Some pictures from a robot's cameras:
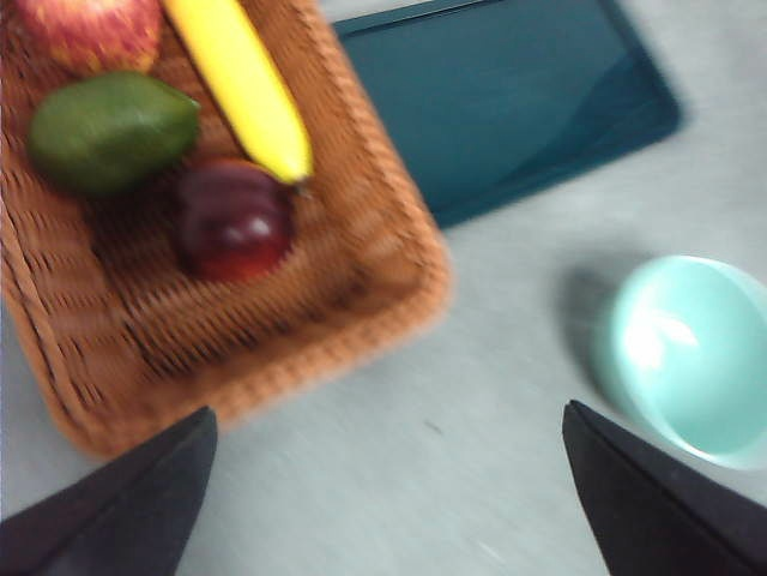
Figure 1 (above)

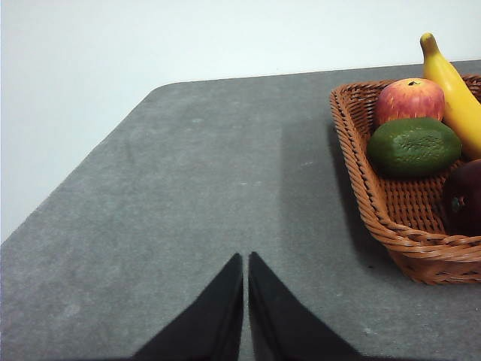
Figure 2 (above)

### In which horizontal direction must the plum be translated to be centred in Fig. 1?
right

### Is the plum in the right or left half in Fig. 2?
right

